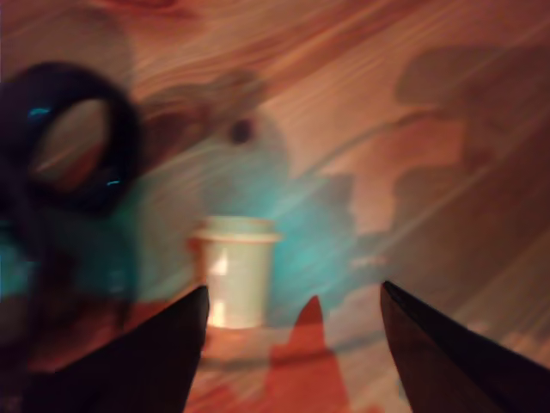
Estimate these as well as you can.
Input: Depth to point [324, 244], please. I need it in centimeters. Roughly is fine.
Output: About 19 centimeters.
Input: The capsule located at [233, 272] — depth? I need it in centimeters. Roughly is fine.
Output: Maybe 15 centimeters.
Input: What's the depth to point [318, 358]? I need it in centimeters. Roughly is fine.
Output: Close to 18 centimeters.
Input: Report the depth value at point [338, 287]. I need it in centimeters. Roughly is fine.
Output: It's roughly 19 centimeters from the lens.
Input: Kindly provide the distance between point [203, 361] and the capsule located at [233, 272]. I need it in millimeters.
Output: I get 48 millimeters.
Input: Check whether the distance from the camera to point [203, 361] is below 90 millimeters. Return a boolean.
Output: False
